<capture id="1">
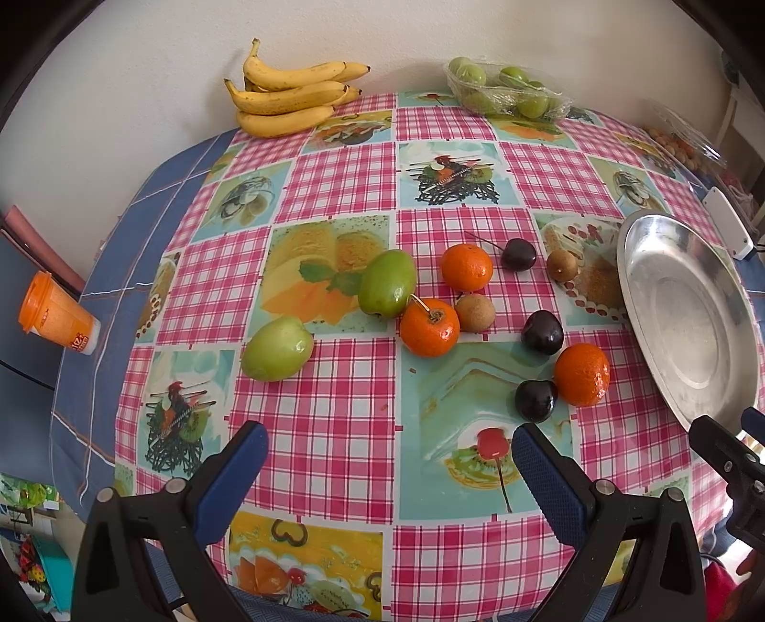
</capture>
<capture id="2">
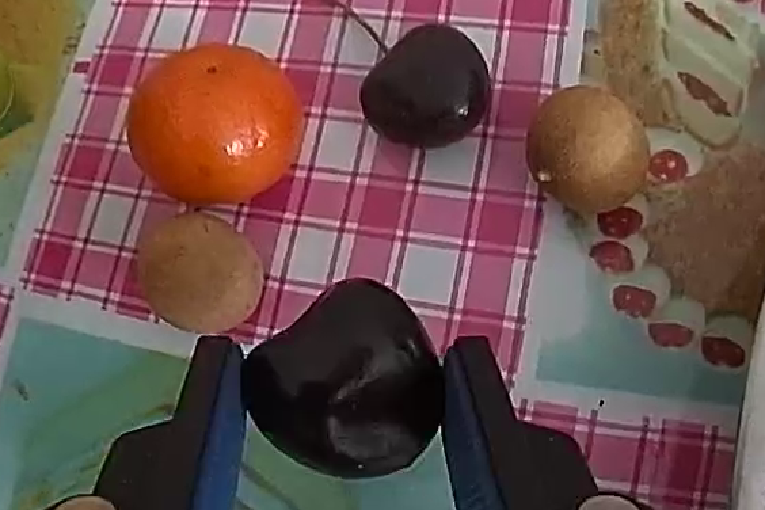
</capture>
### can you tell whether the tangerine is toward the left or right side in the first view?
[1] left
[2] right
2

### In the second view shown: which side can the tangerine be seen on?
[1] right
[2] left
2

